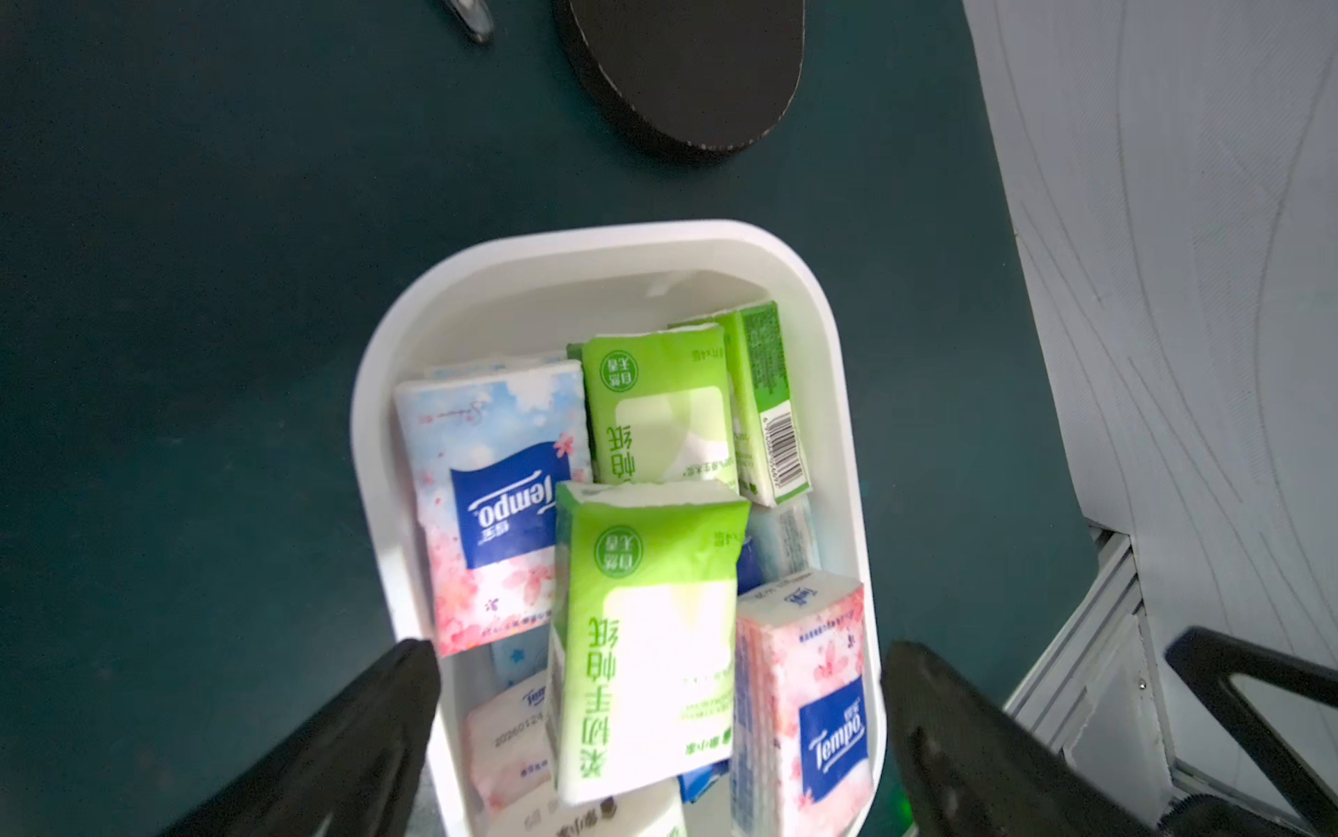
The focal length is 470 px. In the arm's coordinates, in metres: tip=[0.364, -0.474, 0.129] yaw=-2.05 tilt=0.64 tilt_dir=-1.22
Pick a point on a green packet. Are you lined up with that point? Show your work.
Green packet: at (643, 637)
Where the gripper would land if lowered straight down: (617, 619)
Error right in the picture: about 0.007 m
Error up in the picture: about -0.007 m
Picture right, in the arm's axes = (cos(yaw), sin(yaw)) = (cos(-2.05), sin(-2.05)) = (-0.461, -0.887)
Picture up, in the arm's axes = (-sin(yaw), cos(yaw)) = (0.887, -0.461)
Move = error right * picture right + error up * picture up = 0.007 * (-0.461, -0.887) + (-0.007) * (0.887, -0.461) = (-0.009, -0.003) m
Target = tip + move = (0.364, -0.474) + (-0.009, -0.003) = (0.355, -0.477) m
Length of the move = sqrt((-0.009)^2 + (-0.003)^2) = 0.009 m
Lined up (within 0.02 m)? 0.009 < 0.02, so yes
